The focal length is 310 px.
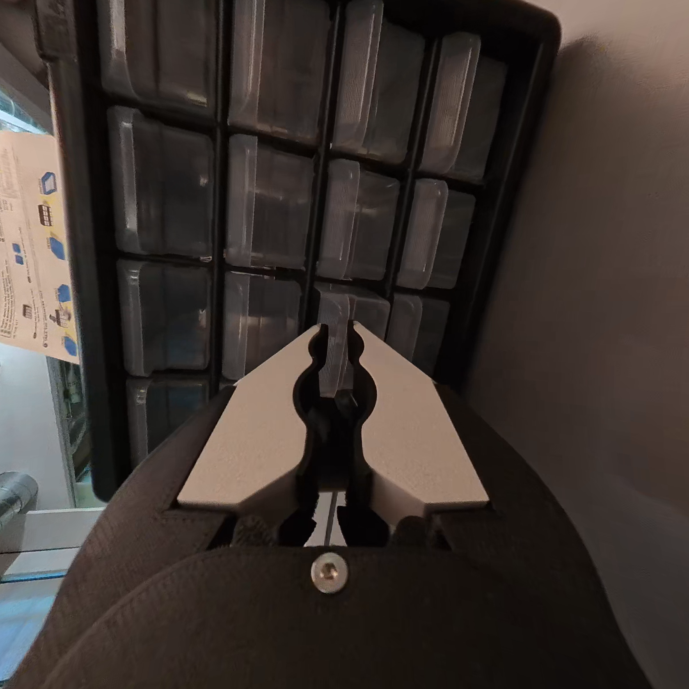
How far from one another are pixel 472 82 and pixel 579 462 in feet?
0.574

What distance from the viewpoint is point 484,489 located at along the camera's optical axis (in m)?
0.066

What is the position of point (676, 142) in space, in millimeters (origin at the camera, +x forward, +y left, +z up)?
(113, -114, 69)

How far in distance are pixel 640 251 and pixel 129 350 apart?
219 millimetres

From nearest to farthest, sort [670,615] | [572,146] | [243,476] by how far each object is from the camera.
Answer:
[243,476] < [670,615] < [572,146]

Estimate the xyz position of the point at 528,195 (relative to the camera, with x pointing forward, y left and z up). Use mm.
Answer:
(172, -97, 79)

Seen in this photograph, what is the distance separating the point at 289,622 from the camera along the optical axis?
4.4 cm

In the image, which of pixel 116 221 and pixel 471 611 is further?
pixel 116 221

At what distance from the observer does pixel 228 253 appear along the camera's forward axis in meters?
0.153

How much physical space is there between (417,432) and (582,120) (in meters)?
0.166

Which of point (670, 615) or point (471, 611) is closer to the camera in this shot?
point (471, 611)

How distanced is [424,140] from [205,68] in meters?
0.102

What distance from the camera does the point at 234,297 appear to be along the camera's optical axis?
15.8 centimetres

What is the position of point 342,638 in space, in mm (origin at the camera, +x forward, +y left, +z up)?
(42, 0, -41)

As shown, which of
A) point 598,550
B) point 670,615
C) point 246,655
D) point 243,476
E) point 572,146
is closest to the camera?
point 246,655

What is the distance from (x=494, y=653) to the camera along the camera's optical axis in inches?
1.62

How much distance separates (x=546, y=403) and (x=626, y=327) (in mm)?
47

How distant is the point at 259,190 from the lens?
0.484 ft

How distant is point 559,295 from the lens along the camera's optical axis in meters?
0.149

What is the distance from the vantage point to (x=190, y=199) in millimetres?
144

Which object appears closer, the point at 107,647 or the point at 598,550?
the point at 107,647

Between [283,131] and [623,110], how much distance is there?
14.0 cm

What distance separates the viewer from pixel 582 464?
0.433 feet
